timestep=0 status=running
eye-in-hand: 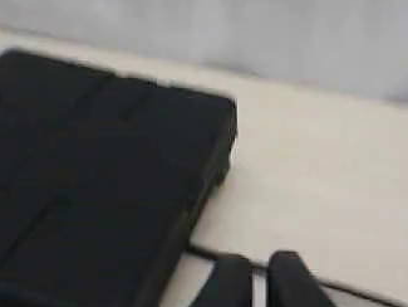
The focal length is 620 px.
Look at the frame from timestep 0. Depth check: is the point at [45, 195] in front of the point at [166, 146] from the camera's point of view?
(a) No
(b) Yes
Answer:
b
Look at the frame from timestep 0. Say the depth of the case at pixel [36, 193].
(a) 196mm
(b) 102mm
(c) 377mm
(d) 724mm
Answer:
c
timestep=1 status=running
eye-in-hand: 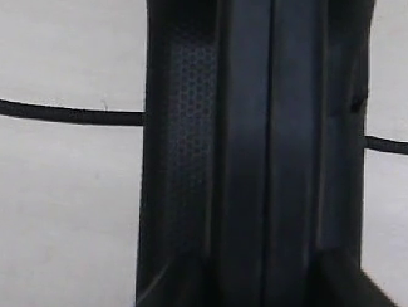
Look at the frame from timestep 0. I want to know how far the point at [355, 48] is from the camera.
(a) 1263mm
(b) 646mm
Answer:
b
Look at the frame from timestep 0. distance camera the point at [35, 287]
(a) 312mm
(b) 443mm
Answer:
a
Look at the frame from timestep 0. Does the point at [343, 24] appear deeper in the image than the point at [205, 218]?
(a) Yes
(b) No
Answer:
a
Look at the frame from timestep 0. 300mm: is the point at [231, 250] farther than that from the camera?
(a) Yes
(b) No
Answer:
a
